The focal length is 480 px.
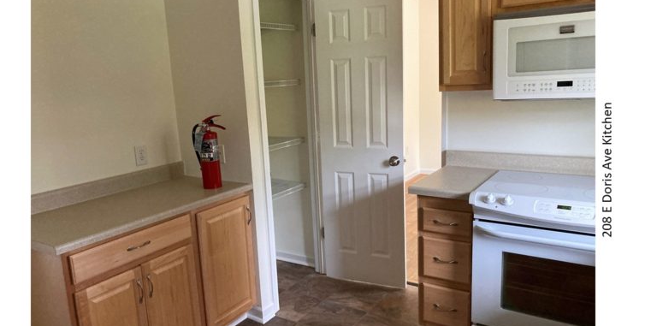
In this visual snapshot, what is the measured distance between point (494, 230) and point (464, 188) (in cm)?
28

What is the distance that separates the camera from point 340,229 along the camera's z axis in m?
3.35

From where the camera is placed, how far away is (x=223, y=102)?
2698mm

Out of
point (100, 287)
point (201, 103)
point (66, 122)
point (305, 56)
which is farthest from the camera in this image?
point (305, 56)

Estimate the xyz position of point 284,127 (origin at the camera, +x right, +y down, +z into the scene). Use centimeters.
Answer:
(-31, -26, 355)

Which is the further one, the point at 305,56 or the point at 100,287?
the point at 305,56

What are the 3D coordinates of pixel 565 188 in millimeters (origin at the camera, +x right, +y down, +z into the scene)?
(1085, 117, 2182)

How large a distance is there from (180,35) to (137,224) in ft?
4.09

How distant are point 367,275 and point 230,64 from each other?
169 centimetres

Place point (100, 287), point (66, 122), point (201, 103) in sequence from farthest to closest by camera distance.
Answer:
1. point (201, 103)
2. point (66, 122)
3. point (100, 287)

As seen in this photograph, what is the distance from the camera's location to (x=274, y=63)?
3.49 m

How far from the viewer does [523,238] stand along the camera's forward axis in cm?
205

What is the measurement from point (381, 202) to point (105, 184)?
1.68 meters

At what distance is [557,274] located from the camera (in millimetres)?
2062

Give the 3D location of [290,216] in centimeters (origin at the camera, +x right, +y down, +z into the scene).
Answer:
(-27, 42, 366)

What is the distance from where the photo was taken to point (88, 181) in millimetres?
2449

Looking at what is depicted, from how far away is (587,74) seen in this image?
2.09 metres

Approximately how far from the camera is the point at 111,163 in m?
2.57

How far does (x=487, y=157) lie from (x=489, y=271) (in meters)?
0.79

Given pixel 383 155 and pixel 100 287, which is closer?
pixel 100 287

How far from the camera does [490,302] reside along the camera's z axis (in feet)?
7.29

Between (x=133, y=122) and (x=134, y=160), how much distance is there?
214 millimetres
